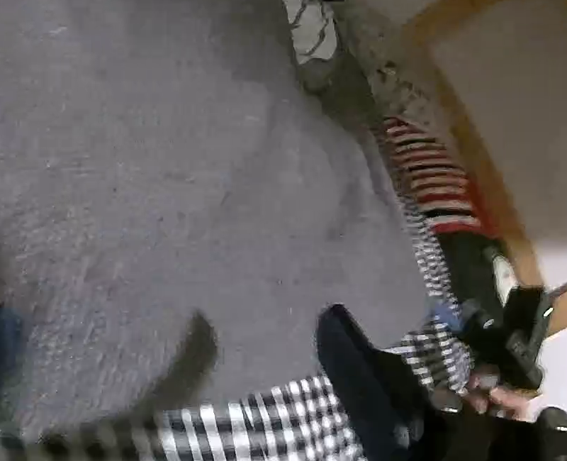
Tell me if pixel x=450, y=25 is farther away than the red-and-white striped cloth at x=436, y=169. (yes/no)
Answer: yes
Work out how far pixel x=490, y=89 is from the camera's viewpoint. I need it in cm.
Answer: 126.9 centimetres, roughly.
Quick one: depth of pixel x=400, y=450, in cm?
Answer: Around 8.6 centimetres.
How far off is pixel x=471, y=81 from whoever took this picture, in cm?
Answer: About 131.2 centimetres from the camera.
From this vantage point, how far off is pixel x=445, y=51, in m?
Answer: 1.375 metres.
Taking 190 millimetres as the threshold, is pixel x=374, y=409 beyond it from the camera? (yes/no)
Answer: no
